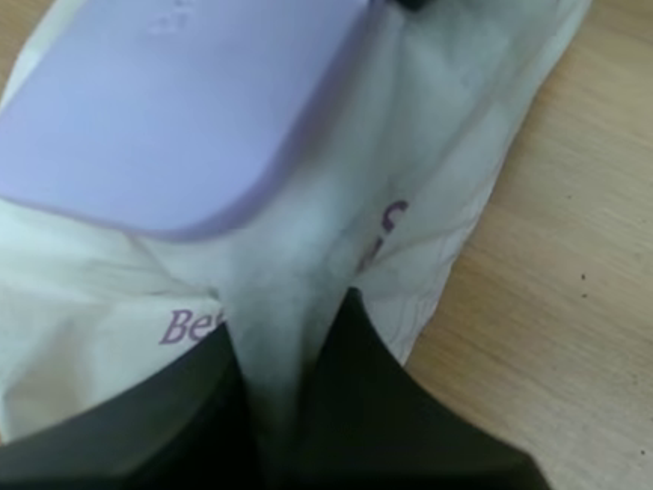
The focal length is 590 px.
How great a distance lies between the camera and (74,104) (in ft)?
0.35

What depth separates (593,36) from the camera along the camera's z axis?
0.607 ft

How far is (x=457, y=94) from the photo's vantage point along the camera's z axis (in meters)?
0.12

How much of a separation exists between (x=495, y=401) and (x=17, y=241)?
12.0cm

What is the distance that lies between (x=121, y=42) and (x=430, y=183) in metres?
0.07

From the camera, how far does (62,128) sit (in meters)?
0.11

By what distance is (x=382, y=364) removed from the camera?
90mm

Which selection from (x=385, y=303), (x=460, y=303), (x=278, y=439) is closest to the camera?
(x=278, y=439)

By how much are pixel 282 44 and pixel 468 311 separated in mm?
97

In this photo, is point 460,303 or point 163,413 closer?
point 163,413

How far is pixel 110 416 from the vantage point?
0.08 m

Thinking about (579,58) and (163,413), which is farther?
(579,58)

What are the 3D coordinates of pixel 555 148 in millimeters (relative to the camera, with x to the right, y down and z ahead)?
(71, -30, 174)

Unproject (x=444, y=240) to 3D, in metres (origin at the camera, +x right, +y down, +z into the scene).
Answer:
(0.031, -0.001, 0.154)

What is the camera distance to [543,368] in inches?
6.05

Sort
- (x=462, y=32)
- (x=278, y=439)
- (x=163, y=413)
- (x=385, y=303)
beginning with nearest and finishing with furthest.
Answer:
(x=163, y=413)
(x=278, y=439)
(x=462, y=32)
(x=385, y=303)

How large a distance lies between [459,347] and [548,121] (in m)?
0.08

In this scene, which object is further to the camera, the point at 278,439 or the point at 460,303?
the point at 460,303

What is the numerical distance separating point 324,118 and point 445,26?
42 millimetres

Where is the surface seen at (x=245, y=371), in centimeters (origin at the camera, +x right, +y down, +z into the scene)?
(-1.3, 2.0, 9.8)

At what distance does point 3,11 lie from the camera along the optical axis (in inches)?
8.91

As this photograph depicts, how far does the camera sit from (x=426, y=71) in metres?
0.12

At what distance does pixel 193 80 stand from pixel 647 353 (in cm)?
13.2
